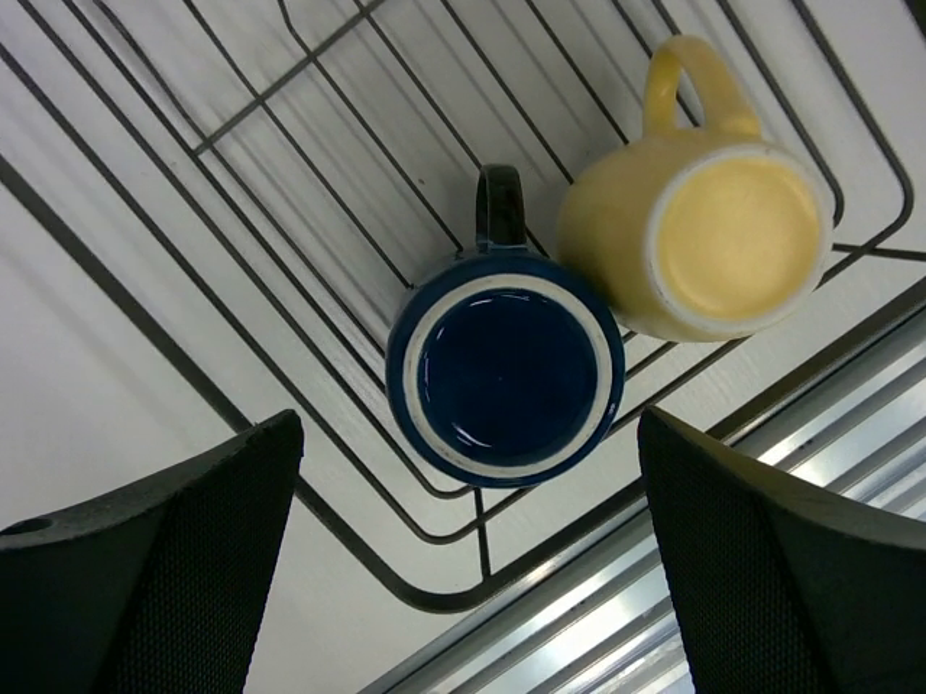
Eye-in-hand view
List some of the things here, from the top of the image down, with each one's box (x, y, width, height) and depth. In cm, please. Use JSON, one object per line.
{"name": "metal wire dish rack", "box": [0, 0, 926, 612], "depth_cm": 29.1}
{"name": "yellow mug", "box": [557, 36, 275, 305], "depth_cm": 16.4}
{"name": "dark blue mug", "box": [386, 165, 239, 322], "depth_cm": 19.0}

